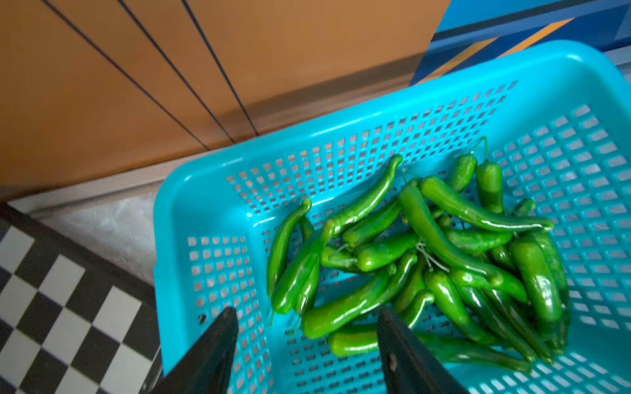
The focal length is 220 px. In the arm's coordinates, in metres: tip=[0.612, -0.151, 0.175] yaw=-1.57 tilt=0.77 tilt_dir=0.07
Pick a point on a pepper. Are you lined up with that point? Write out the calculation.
Pepper: pixel (277, 263)
Spot straight below the gripper: (317, 289)
Error right in the image ≈ -0.041 m
Error up in the image ≈ 0.023 m
Image right, in the arm's axes = (cos(yaw), sin(yaw)) = (cos(-1.57), sin(-1.57)) = (0.001, -1.000)
Image up, in the arm's axes = (-sin(yaw), cos(yaw)) = (1.000, 0.001)
Move = error right × image right + error up × image up = -0.041 × (0.001, -1.000) + 0.023 × (1.000, 0.001) = (0.023, 0.041) m
Target = tip + move = (0.612, -0.151) + (0.023, 0.041) = (0.635, -0.110) m
Length of the move = √(0.023² + 0.041²) = 0.047 m
Lined up (within 0.02 m)? 0.047 ≥ 0.02, so no
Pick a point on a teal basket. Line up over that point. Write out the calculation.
Teal basket: pixel (546, 99)
Spot straight below the gripper: (317, 289)
Error right in the image ≈ 0.202 m
Error up in the image ≈ 0.150 m
Image right, in the arm's axes = (cos(yaw), sin(yaw)) = (cos(-1.57), sin(-1.57)) = (0.001, -1.000)
Image up, in the arm's axes = (-sin(yaw), cos(yaw)) = (1.000, 0.001)
Move = error right × image right + error up × image up = 0.202 × (0.001, -1.000) + 0.150 × (1.000, 0.001) = (0.150, -0.202) m
Target = tip + move = (0.612, -0.151) + (0.150, -0.202) = (0.762, -0.353) m
Length of the move = √(0.150² + (-0.202)²) = 0.252 m
Lined up to begin with (within 0.02 m)? 0.252 ≥ 0.02, so no
